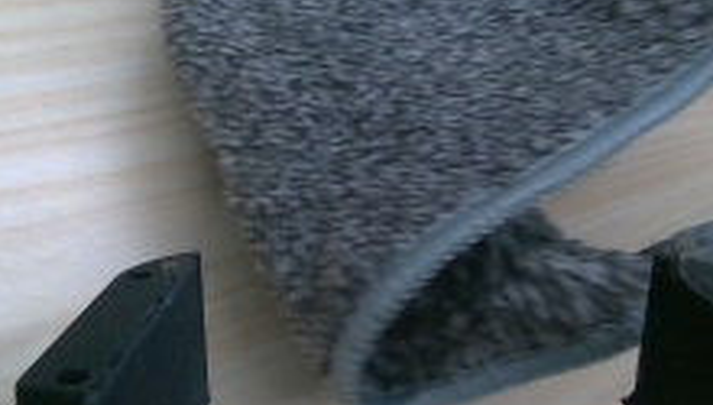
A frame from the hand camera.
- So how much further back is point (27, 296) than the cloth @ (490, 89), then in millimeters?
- Approximately 31 millimetres.
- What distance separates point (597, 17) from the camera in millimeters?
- Approximately 107 millimetres.
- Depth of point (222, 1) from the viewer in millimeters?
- Approximately 140 millimetres.
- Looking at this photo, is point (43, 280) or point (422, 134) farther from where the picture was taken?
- Point (43, 280).
